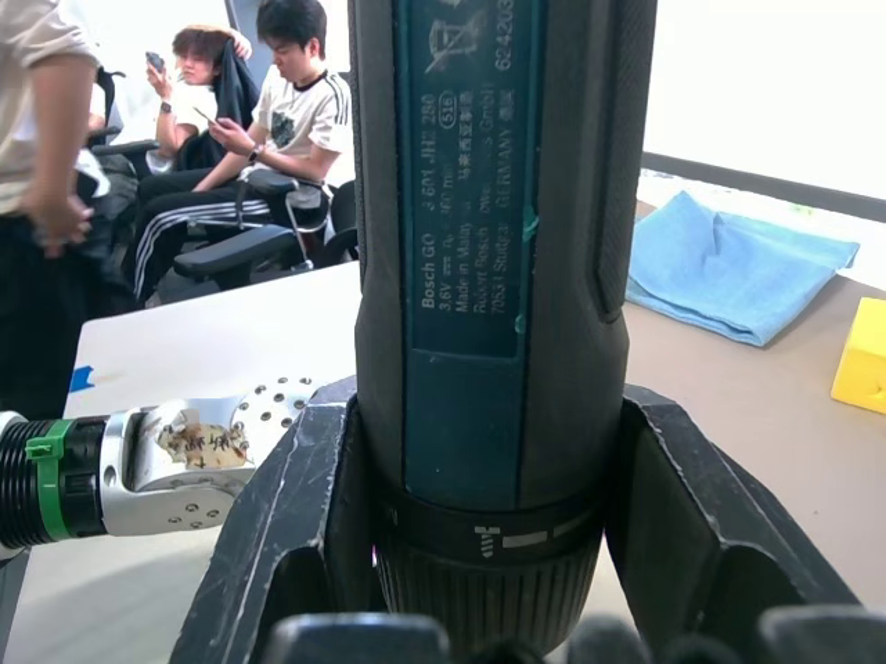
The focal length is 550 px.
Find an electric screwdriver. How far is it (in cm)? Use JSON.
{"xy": [496, 213], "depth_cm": 5.8}
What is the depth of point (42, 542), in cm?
24.7
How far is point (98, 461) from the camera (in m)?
0.235
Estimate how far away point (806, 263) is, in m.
0.570
